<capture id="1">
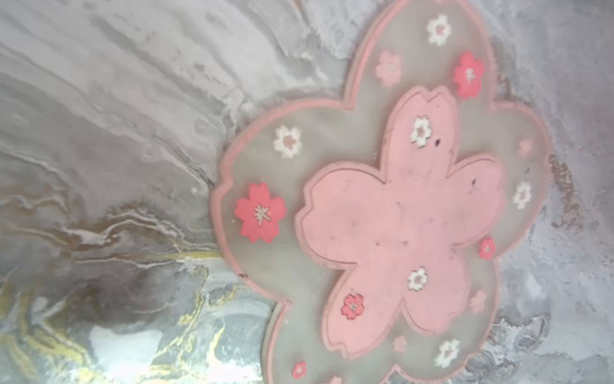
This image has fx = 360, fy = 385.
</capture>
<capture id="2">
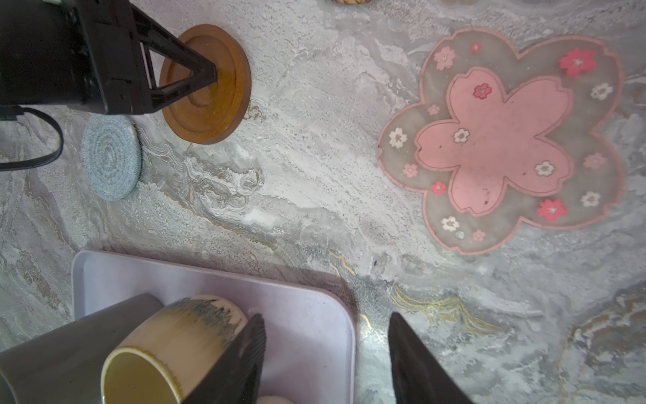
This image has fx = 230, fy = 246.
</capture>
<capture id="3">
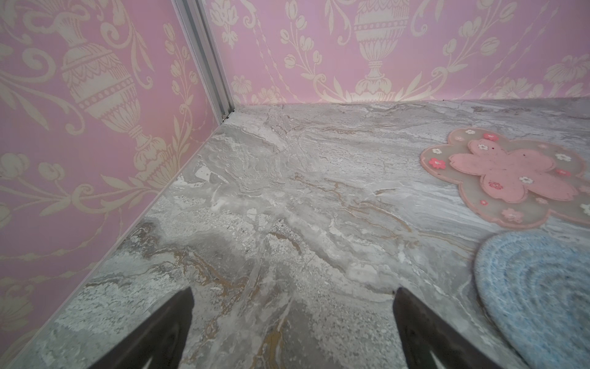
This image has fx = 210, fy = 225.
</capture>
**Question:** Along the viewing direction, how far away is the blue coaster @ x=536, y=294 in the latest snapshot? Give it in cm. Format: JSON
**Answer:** {"result_cm": 14.2}

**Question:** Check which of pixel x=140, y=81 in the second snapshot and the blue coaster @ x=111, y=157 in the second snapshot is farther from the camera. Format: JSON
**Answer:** {"result": "blue coaster @ x=111, y=157 in the second snapshot"}

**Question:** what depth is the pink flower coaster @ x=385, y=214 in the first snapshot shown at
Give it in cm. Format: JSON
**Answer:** {"result_cm": 14.3}

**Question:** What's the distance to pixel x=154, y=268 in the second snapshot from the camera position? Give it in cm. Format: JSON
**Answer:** {"result_cm": 27.1}

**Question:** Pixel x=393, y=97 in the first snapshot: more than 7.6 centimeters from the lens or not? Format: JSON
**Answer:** {"result": true}

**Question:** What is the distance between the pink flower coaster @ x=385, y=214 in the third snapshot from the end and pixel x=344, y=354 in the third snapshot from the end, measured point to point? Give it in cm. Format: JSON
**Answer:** {"result_cm": 5.6}

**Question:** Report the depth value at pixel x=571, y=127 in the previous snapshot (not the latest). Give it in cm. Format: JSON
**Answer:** {"result_cm": 15.3}

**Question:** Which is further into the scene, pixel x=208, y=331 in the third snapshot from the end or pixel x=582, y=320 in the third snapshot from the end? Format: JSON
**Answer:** {"result": "pixel x=582, y=320 in the third snapshot from the end"}

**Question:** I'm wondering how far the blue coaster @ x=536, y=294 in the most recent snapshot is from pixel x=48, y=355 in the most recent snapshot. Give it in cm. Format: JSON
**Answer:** {"result_cm": 35.8}

